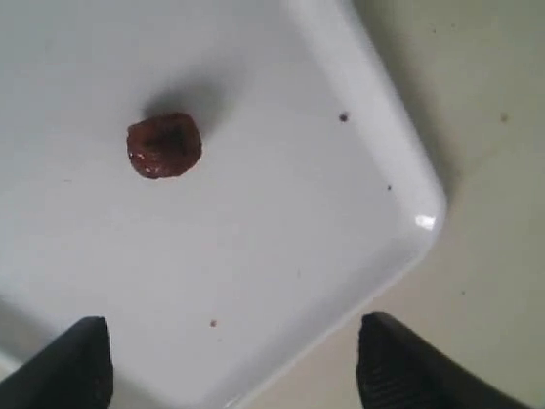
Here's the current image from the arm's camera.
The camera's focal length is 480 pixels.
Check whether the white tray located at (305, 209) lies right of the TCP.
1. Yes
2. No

1

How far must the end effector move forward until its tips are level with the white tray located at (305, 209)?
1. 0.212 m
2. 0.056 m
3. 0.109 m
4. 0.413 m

3

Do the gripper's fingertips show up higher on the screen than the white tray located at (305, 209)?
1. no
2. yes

1

